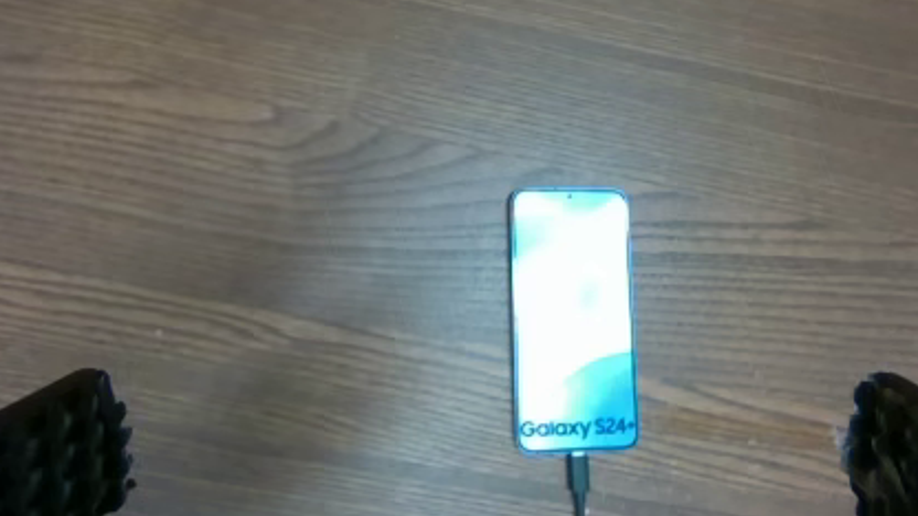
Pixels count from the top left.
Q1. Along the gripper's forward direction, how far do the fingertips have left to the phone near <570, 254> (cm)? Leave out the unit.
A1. 30.5

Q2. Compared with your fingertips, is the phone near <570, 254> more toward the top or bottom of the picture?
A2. top

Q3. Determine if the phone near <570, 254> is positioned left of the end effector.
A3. no

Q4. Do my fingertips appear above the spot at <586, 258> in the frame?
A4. no

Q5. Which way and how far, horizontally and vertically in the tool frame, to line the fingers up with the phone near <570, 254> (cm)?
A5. right 6.4, then down 17.8

